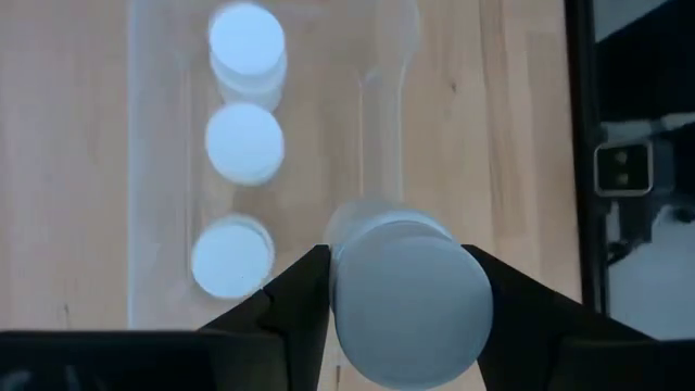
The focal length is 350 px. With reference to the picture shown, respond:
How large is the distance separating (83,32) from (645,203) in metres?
0.434

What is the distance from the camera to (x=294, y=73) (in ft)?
0.827

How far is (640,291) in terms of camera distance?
309 mm

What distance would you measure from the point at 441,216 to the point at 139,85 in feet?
0.762

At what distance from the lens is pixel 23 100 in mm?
206

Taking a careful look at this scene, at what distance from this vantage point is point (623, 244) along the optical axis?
307mm

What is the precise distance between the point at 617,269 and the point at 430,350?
1.058 feet

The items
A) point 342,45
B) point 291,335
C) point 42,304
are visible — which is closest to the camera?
point 291,335

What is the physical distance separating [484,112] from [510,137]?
1.28 inches

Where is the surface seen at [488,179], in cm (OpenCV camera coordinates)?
(11.5, -1.7, 29.4)

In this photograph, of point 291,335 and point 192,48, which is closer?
point 291,335

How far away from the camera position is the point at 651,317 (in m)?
0.310

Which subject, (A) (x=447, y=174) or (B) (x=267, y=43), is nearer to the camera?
(B) (x=267, y=43)

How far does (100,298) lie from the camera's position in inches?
8.35

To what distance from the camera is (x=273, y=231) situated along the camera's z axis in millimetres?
243

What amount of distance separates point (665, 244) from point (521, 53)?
20.7 cm

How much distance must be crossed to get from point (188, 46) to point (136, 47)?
0.031 meters

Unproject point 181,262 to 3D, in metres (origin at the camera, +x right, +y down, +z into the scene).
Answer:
(-0.109, 0.041, 0.226)

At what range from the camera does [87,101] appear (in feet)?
0.706

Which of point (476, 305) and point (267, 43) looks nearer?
point (476, 305)

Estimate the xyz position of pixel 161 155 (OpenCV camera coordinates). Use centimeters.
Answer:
(-12.2, -2.8, 22.6)

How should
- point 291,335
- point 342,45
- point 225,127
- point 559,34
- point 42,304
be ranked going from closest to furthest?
point 291,335
point 225,127
point 42,304
point 342,45
point 559,34

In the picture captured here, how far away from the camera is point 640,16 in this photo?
323 millimetres
